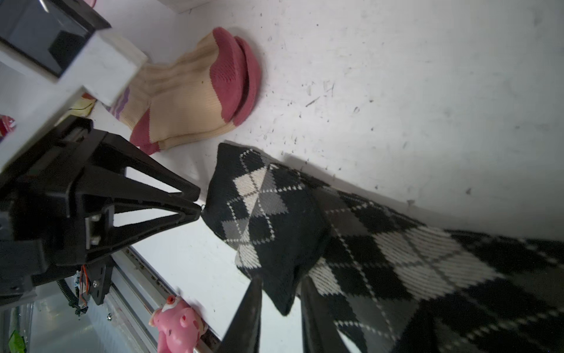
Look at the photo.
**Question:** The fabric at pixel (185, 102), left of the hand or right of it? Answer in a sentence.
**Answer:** Relative to the end effector, the fabric at pixel (185, 102) falls on the left.

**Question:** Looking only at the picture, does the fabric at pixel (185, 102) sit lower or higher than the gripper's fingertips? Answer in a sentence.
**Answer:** In the picture, the fabric at pixel (185, 102) appears higher than the gripper's fingertips.

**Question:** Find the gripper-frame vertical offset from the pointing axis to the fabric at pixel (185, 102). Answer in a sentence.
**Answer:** The gripper's vertical error to the fabric at pixel (185, 102), expressed in its own frame, is 0.058 m up.

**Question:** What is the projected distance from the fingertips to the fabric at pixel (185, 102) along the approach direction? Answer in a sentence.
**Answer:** Depth-wise, along the approach, the fabric at pixel (185, 102) lies in front of the fingers by 0.148 m.

